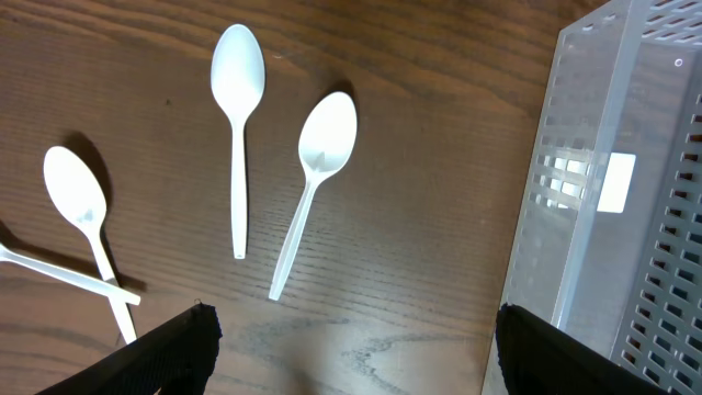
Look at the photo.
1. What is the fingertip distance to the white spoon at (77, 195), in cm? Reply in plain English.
Straight-line range from the fingertips to the white spoon at (77, 195): 25.9 centimeters.
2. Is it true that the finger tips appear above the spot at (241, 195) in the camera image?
No.
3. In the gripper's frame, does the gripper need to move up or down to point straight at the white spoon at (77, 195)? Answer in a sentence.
To aim directly at the white spoon at (77, 195), the end effector must shift, in its own frame, down.
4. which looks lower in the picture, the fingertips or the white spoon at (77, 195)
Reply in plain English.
In the picture, the fingertips appear lower than the white spoon at (77, 195).
